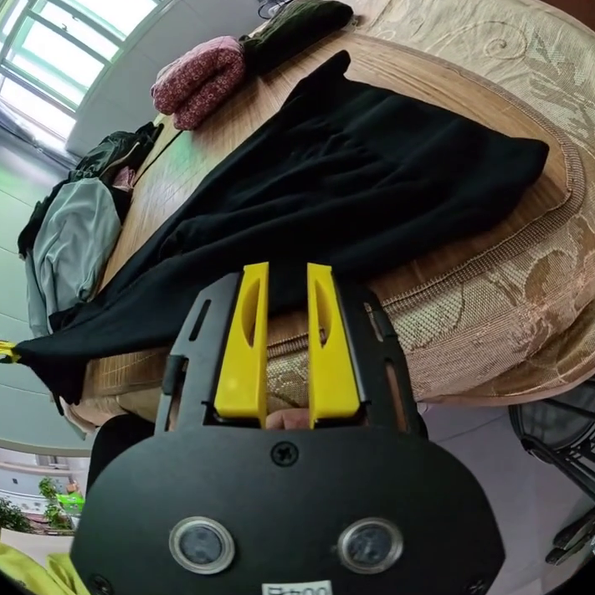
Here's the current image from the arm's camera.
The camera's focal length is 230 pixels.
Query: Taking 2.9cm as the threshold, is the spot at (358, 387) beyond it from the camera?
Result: Yes
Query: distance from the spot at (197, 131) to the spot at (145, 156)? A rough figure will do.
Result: They're about 48cm apart.
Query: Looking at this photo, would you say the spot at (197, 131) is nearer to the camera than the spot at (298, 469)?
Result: No
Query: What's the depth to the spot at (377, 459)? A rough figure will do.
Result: 5cm from the camera.
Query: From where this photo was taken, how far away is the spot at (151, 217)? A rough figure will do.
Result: 47cm or so.
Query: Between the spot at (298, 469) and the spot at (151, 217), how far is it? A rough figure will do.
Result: Around 60cm, point to point.
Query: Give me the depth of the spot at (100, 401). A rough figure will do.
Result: It's roughly 39cm from the lens.
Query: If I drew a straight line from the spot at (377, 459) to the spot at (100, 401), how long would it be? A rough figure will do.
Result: Around 63cm.
